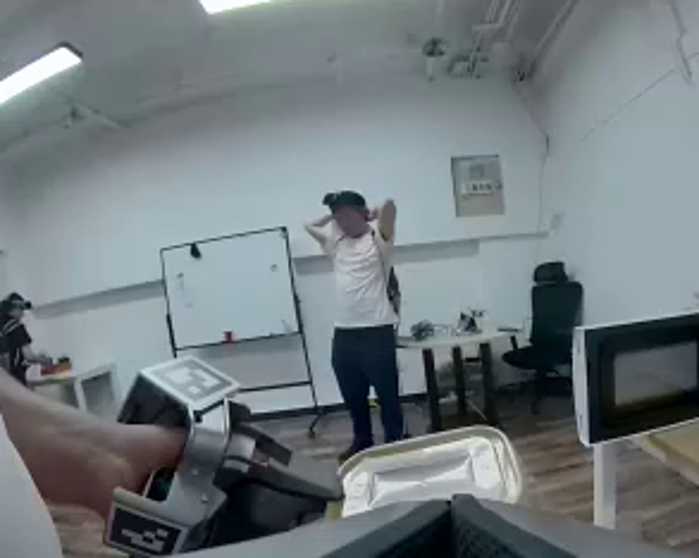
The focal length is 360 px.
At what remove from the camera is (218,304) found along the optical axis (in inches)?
123.47

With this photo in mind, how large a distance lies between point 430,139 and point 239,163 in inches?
66.09

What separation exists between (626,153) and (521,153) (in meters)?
1.25

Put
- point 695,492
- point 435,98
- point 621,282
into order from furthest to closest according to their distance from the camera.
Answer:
point 435,98 → point 621,282 → point 695,492

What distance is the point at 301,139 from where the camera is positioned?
3193mm

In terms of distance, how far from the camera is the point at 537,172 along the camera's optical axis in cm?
294.9

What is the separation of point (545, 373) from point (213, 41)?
3770 mm

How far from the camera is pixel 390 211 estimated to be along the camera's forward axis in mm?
1973

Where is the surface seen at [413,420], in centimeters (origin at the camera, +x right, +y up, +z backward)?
(45.7, -107.8, -257.7)

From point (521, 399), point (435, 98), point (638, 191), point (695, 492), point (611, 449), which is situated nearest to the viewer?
point (611, 449)

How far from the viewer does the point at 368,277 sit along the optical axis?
6.663 ft

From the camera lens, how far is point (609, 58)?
5.802ft

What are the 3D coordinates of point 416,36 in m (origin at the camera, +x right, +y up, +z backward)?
(0.441, 1.991, -2.690)

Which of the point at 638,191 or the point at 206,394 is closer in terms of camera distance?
the point at 206,394

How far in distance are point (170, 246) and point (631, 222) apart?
3662 mm

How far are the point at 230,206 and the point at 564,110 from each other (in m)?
2.92

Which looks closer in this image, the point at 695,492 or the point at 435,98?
the point at 695,492

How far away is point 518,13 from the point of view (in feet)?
7.14

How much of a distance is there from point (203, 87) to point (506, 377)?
147.71 inches

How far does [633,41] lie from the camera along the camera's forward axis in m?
1.51

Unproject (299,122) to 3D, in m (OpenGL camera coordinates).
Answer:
(-0.475, 1.370, -3.194)

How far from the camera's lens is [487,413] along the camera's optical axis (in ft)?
7.52

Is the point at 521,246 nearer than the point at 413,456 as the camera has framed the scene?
No
